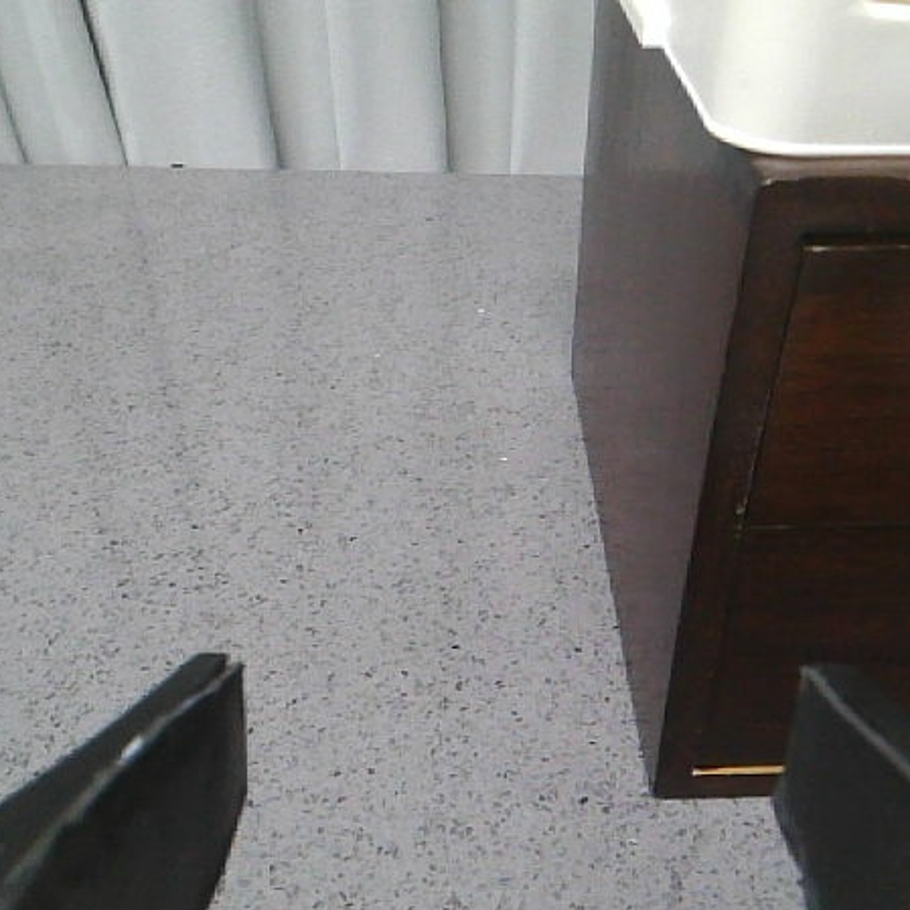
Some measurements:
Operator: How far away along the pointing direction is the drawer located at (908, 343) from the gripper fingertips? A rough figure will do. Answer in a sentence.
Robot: In the pointing direction, the distance still to close between the jaws and the drawer located at (908, 343) is 11 centimeters.
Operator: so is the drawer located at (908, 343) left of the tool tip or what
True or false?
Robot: false
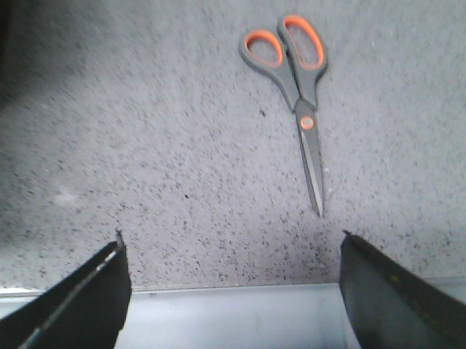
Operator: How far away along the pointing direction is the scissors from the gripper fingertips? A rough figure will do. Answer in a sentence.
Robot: In the pointing direction, the distance still to close between the jaws and the scissors is 23 centimeters.
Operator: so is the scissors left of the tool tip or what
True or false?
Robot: false
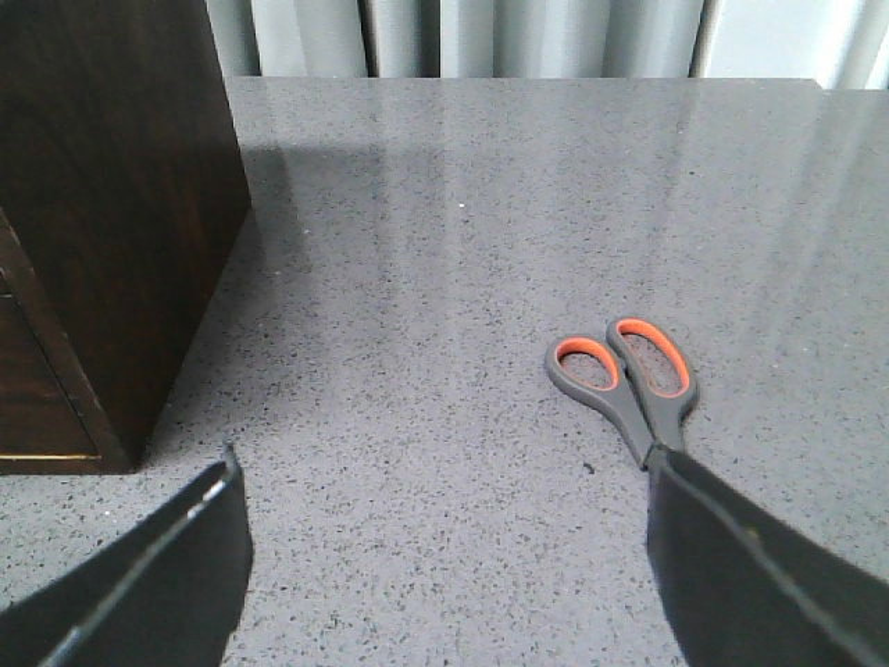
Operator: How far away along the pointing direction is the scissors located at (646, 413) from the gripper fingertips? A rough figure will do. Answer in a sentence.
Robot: In the pointing direction, the distance still to close between the jaws and the scissors located at (646, 413) is 21 centimeters.
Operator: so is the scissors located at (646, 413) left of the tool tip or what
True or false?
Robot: false
